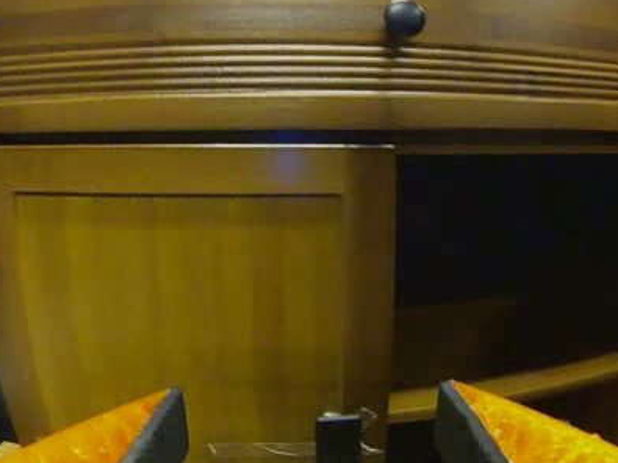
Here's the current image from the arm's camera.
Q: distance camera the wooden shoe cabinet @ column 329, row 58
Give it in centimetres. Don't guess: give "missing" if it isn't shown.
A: 26.7 centimeters
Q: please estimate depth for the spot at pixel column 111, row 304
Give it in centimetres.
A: 28.3 centimeters
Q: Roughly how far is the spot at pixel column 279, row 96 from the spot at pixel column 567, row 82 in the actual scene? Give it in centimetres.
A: 19.1 centimeters
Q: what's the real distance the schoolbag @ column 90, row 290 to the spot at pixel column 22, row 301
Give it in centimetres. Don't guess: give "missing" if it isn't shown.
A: missing
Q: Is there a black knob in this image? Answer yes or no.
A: yes
